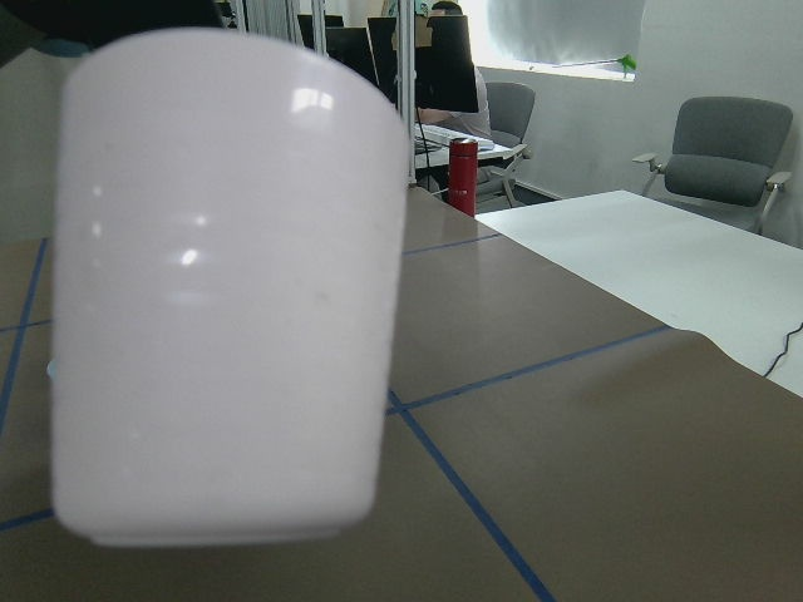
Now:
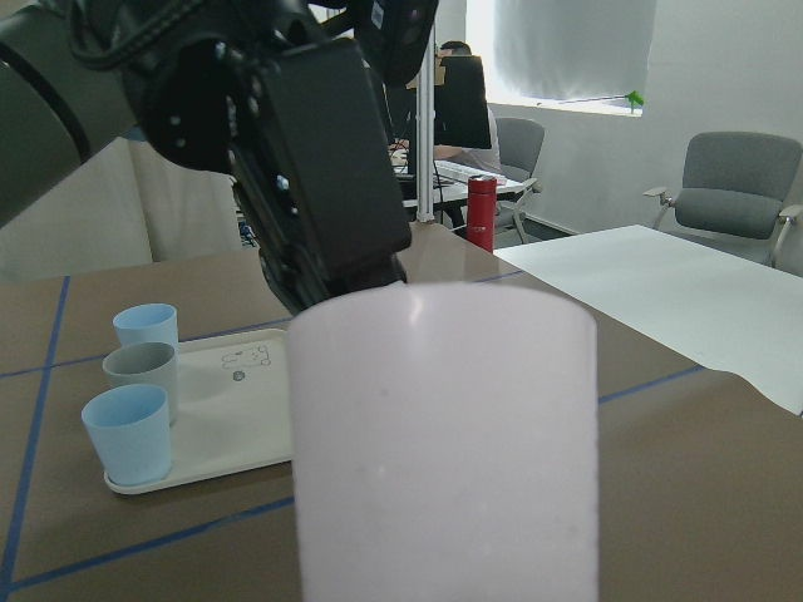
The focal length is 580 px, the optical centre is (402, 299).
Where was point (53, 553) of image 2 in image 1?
[20, 501]
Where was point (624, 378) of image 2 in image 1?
[590, 337]
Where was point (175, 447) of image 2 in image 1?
hidden
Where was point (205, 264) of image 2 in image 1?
hidden
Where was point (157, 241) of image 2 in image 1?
hidden
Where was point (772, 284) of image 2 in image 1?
[750, 248]
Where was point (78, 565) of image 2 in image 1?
[44, 511]
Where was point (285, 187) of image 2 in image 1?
hidden
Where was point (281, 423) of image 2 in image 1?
hidden
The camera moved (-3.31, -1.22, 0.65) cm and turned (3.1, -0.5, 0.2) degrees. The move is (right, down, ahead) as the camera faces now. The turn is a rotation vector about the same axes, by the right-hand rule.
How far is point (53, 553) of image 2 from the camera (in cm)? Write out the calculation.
Match in image 1: (20, 501)
Lens distortion: small
Corrected for the turn = (20, 501) rotated by (-3.1, 0.5, -0.2) degrees = (20, 537)
Shift in x = 20 − 53 = -33 px
Pixels from centre = 20 − 402 = -382 px
Depth = (focal length × move right − pixels from centre × move ahead) ÷ shift = (580 × (-3.31) − (-382) × 0.65) ÷ (-33) = (-1919.8 − (-248.3)) ÷ (-33) = -1671.5 ÷ (-33) = 50.7 cm
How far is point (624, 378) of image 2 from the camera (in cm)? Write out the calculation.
Match in image 1: (590, 337)
Lens distortion: small
Corrected for the turn = (590, 337) rotated by (-3.1, 0.5, -0.2) degrees = (597, 368)
Shift in x = 597 − 624 = -27 px
Pixels from centre = 597 − 402 = 195 px
Depth = (focal length × move right − pixels from centre × move ahead) ÷ shift = (580 × (-3.31) − 195 × 0.65) ÷ (-27) = (-1919.8 − 126.75) ÷ (-27) = -2046.55 ÷ (-27) = 75.8 cm
